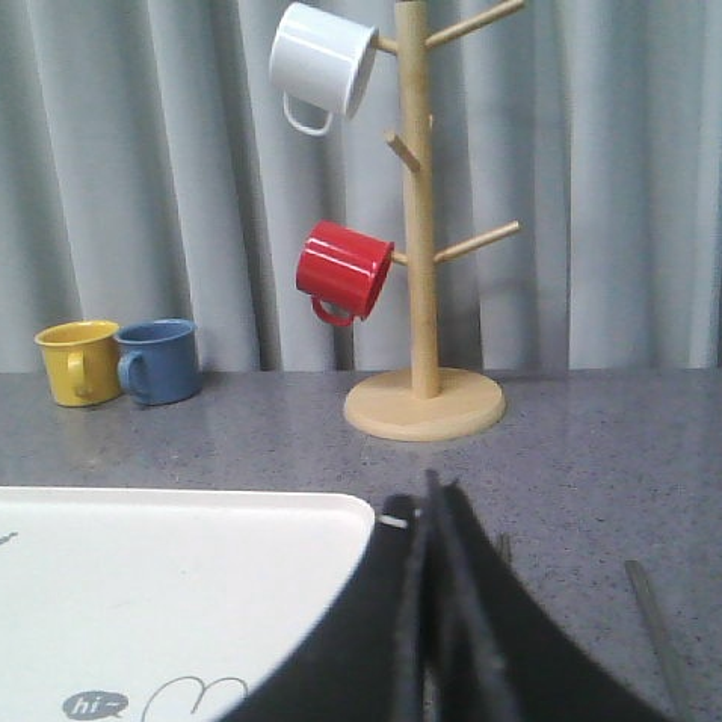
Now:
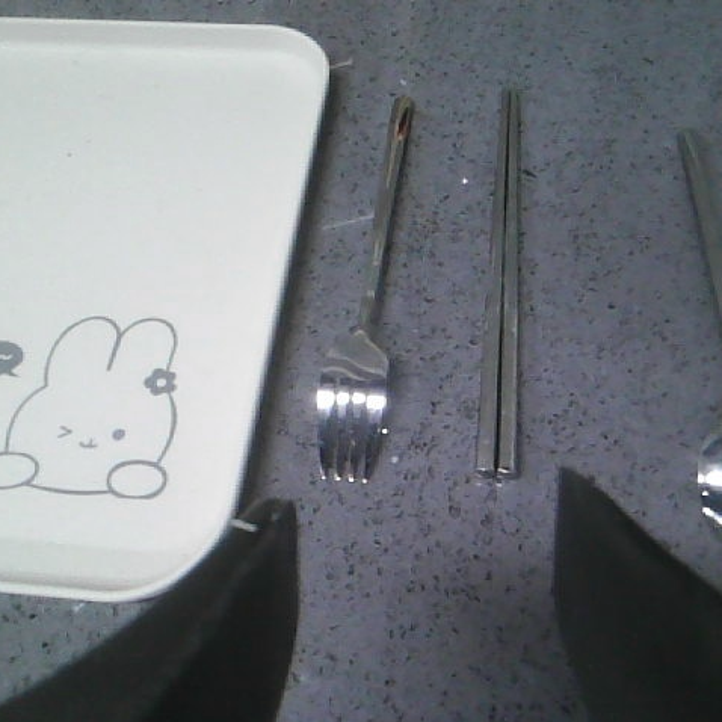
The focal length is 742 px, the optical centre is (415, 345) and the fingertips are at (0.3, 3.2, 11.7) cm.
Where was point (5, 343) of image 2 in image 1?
[115, 694]
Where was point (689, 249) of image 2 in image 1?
[641, 636]
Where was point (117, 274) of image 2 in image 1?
[208, 648]
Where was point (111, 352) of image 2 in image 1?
[196, 701]
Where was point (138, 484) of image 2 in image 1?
out of view
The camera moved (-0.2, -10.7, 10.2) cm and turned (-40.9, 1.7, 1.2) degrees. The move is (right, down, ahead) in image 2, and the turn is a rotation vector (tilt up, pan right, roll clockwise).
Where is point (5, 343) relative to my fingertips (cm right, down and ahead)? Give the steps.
In image 1: (115, 694)
Lens distortion: small
Corrected for the turn = (115, 694) rotated by (40.9, -1.7, -1.2) degrees = (110, 143)
Parallax in y = 143 - 343 = -200 px
Pixels from centre = 143 - 345 = -202 px
Depth = (focal length * move down - pixels from centre * move ahead) / parallax = (742 * (-10.7) - (-202) * 10.2) / (-200) = (-7939.4 - (-2060.4)) / (-200) = -5879 / (-200) = 29.4 cm
Right of the camera = (x - centre x) * depth / focal length = (5 - 415) * 29.4 / 742 = -16.2 cm
Down from the camera = (y - centre y) * depth / focal length = (343 - 345) * 29.4 / 742 = -0.1 cm
From the fingertips = (right, down, depth) - fingertips = (-16.2, -0.1, 29.4) - (0.3, 3.2, 11.7) = (-16.5, -3.3, 17.7) cm
Would the fingertips close on that exact spot? no
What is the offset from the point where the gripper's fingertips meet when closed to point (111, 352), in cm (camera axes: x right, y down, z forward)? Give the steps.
In image 1: (196, 701)
Lens distortion: small
Corrected for the turn = (196, 701) rotated by (40.9, -1.7, -1.2) degrees = (188, 148)
Parallax in y = 148 - 352 = -204 px
Pixels from centre = 148 - 345 = -197 px
Depth = (focal length * move down - pixels from centre * move ahead) / parallax = (742 * (-10.7) - (-197) * 10.2) / (-204) = (-7939.4 - (-2009.4)) / (-204) = -5930 / (-204) = 29.1 cm
Right of the camera = (x - centre x) * depth / focal length = (111 - 415) * 29.1 / 742 = -11.9 cm
Down from the camera = (y - centre y) * depth / focal length = (352 - 345) * 29.1 / 742 = 0.3 cm
From the fingertips = (right, down, depth) - fingertips = (-11.9, 0.3, 29.1) - (0.3, 3.2, 11.7) = (-12.2, -2.9, 17.4) cm
Would the fingertips close on that exact spot? no
